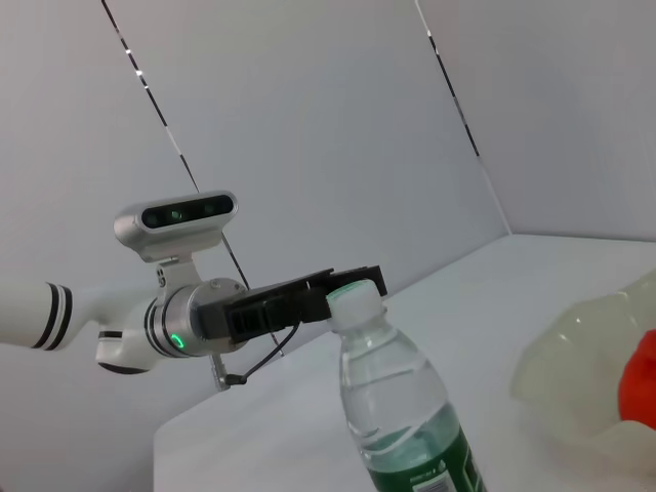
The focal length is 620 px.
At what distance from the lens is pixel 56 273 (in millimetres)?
834

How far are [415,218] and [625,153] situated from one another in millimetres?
338

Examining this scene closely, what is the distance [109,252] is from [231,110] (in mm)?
257

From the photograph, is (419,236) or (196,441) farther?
(419,236)

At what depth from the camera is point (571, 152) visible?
0.760 metres

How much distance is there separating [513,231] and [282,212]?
0.362 metres

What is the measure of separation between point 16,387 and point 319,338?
0.410 metres

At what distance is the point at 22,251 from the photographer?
2.692 feet

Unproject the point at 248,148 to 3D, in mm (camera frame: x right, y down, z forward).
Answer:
(-122, -141, 881)

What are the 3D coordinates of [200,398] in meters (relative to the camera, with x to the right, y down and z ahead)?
(-0.193, 0.217, 0.896)

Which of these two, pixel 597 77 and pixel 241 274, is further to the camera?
pixel 241 274

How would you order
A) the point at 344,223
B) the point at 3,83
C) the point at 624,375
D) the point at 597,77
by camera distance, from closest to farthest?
the point at 624,375 → the point at 597,77 → the point at 3,83 → the point at 344,223

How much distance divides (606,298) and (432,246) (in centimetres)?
47.4

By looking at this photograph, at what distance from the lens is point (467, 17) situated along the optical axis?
82.4cm

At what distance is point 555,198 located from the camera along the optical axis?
0.833 m

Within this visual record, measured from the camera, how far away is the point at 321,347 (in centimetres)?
85.4

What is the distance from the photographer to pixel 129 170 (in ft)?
2.773

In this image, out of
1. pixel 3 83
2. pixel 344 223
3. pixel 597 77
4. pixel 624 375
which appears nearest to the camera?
pixel 624 375

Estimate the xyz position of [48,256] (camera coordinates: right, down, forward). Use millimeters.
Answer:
(-379, 12, 830)

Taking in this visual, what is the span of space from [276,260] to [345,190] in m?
0.147

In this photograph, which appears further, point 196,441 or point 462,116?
point 462,116

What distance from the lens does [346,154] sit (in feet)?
3.004

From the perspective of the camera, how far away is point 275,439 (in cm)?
64.5
